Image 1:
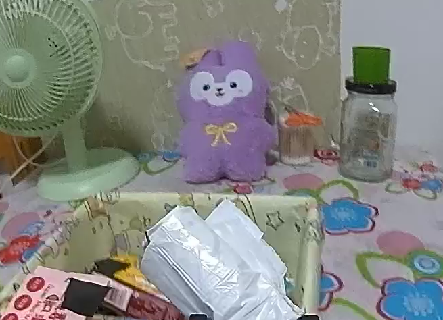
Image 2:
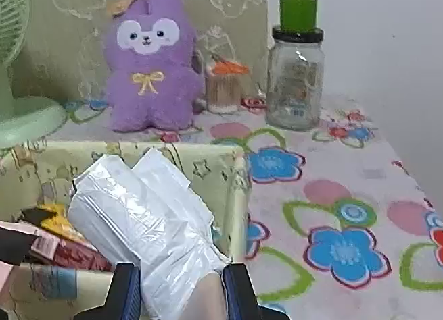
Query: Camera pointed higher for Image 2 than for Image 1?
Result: No
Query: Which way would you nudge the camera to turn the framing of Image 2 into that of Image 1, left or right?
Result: Left
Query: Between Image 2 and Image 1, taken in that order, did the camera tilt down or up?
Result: Up
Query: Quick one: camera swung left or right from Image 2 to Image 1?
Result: Left
